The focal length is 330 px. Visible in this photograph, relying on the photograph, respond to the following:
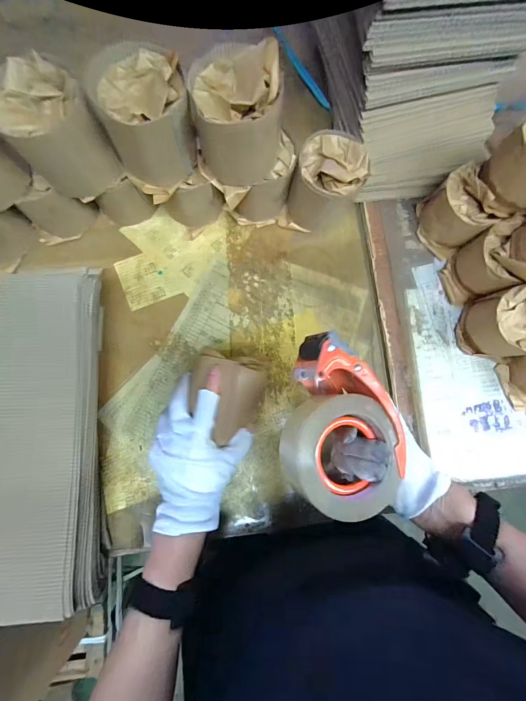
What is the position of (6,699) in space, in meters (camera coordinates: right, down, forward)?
(-0.374, 0.508, 0.478)

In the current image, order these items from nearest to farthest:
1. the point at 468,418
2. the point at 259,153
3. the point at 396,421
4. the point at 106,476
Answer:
1. the point at 396,421
2. the point at 259,153
3. the point at 106,476
4. the point at 468,418

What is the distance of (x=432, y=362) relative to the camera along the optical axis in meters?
0.510

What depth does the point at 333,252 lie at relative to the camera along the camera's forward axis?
1.732 feet

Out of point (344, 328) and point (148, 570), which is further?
point (344, 328)

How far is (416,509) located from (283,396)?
0.222 metres

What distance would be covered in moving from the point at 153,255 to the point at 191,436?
295mm

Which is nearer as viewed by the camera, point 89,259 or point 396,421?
point 396,421

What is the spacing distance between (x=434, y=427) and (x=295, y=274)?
1.033ft

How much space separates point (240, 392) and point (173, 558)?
178 mm

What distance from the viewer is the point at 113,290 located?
1.614 feet

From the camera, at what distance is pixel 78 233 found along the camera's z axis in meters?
0.501

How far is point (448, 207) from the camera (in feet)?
1.572

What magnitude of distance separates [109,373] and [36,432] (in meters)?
0.117

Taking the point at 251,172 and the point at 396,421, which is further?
the point at 251,172

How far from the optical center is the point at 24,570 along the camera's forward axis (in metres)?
0.376

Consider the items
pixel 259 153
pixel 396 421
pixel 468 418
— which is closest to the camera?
pixel 396 421

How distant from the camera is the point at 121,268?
1.633 feet

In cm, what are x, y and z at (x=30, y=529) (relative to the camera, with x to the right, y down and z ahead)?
(-27.1, 20.9, 38.3)

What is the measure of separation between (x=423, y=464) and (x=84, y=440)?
1.281 feet

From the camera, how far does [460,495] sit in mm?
328

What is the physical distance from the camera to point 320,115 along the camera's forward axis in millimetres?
577

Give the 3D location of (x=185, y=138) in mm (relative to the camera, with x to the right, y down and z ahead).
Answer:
(-90, -246, 381)
